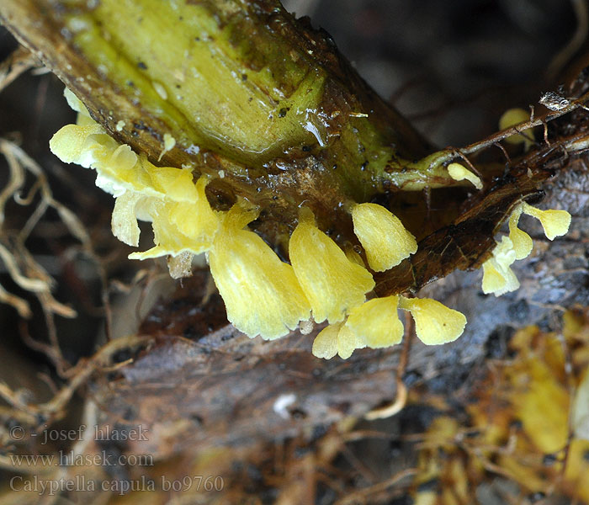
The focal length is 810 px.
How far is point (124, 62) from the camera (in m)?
0.040
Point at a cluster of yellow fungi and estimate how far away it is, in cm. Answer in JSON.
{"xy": [256, 263], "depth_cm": 4.4}
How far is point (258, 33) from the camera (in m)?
0.042
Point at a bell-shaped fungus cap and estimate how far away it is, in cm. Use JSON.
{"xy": [254, 280], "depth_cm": 4.4}
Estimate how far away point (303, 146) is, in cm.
4.4
